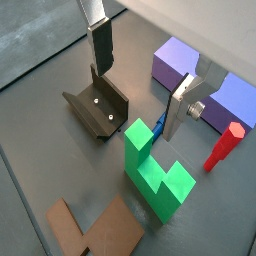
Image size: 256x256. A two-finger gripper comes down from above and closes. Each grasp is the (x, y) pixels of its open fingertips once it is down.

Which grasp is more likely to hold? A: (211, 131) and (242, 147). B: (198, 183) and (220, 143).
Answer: A

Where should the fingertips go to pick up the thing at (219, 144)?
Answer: [[214, 131], [238, 157]]

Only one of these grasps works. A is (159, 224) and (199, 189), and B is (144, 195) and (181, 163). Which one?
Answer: B

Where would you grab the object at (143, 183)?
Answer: [[125, 174], [162, 142]]

